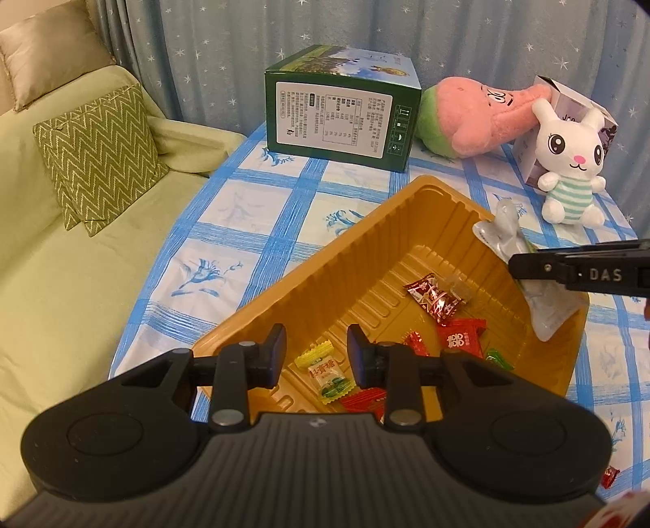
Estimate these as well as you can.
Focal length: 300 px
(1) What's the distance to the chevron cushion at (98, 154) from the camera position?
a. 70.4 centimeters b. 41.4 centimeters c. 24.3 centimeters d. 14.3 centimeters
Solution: a. 70.4 centimeters
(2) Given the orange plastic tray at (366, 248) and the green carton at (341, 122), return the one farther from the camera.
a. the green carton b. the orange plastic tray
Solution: a. the green carton
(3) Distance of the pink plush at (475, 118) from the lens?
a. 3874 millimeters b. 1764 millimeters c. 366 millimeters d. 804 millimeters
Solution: c. 366 millimeters
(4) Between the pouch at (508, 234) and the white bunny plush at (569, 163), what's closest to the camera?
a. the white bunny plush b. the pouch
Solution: b. the pouch
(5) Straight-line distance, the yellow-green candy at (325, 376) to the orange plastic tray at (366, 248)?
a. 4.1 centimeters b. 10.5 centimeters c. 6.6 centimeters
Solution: b. 10.5 centimeters
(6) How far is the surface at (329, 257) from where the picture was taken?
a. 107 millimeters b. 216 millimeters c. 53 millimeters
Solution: b. 216 millimeters
